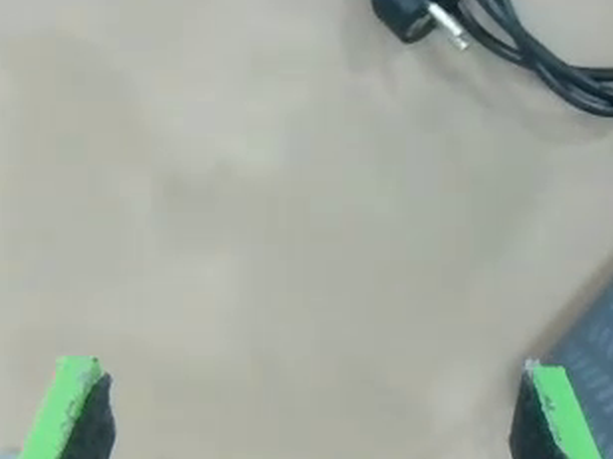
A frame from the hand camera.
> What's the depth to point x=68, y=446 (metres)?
0.107
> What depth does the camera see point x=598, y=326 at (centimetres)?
31.9
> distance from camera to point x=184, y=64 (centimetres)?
32.2
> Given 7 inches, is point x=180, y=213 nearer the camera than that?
no
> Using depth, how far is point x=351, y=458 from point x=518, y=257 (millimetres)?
130
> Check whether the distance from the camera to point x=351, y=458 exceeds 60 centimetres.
no
